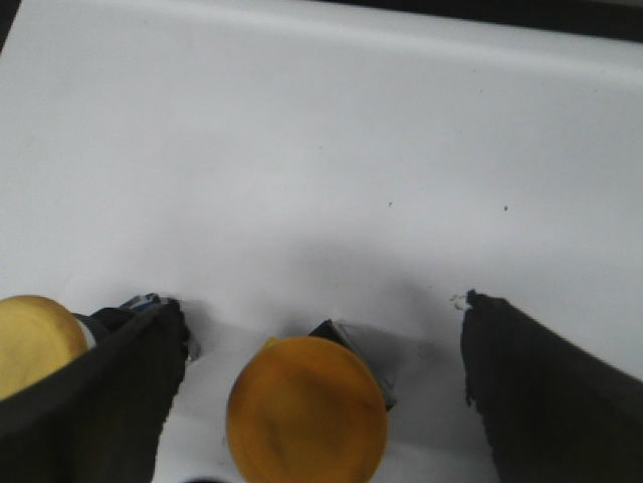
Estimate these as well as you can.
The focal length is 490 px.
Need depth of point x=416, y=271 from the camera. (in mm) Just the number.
189
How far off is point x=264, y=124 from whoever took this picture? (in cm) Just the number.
21.0
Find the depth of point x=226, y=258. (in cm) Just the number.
19.7
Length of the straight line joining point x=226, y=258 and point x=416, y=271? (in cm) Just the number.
7.5
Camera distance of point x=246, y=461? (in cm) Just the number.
10.8
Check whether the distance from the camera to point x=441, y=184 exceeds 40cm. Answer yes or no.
no
